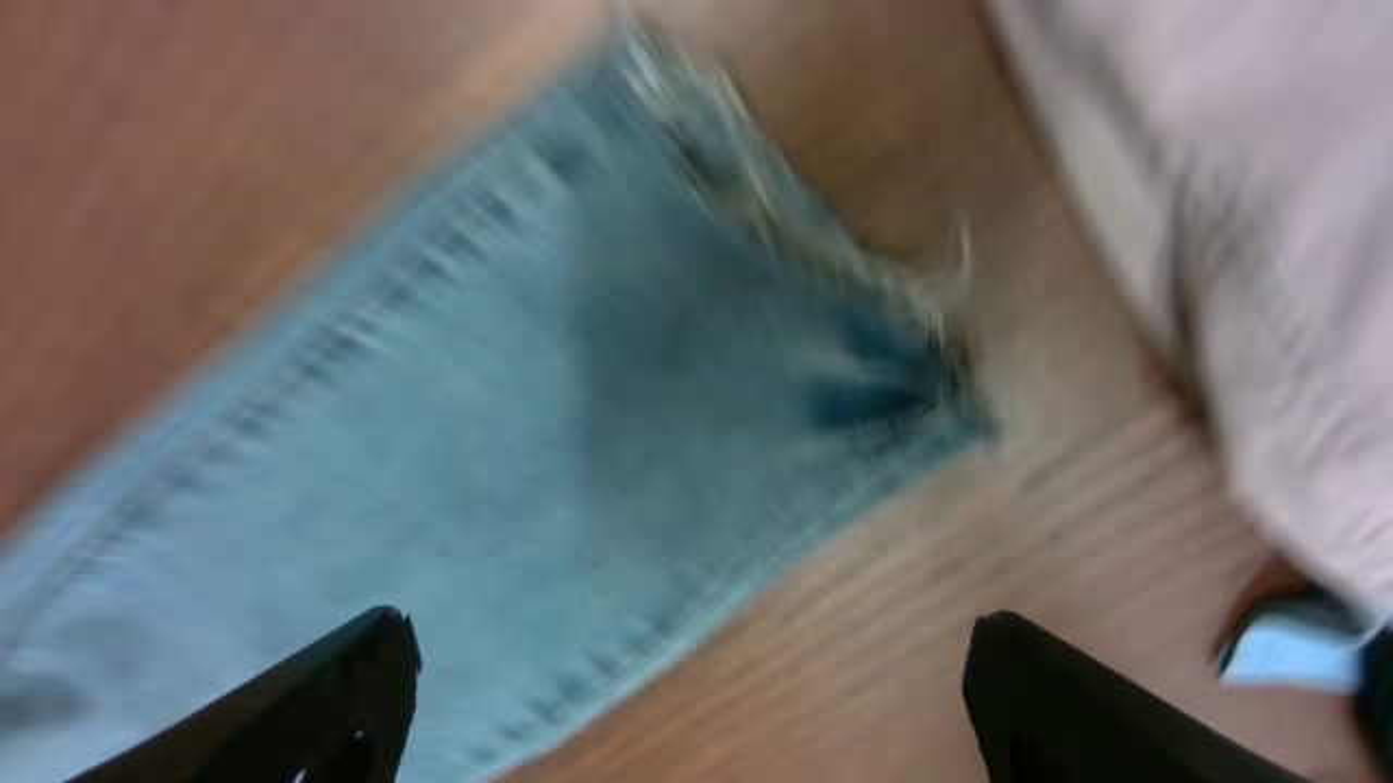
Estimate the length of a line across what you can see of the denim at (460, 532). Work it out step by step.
Real span ≈ 16.7 cm
Endpoints: (292, 302), (595, 716)
Span in the image = √((595 - 292)² + (716 - 302)²) = 513 px
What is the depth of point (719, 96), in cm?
15.7
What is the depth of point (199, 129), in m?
0.171
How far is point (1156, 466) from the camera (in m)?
0.186
